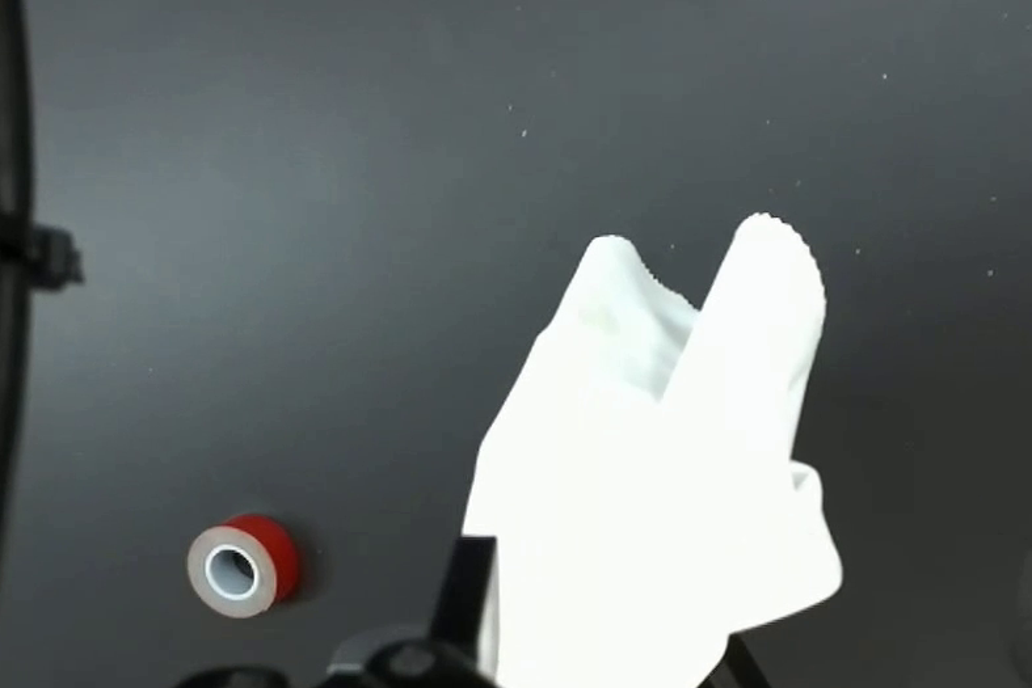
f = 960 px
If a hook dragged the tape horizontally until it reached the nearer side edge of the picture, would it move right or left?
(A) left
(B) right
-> A
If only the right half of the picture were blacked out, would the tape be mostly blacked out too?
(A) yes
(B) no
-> B
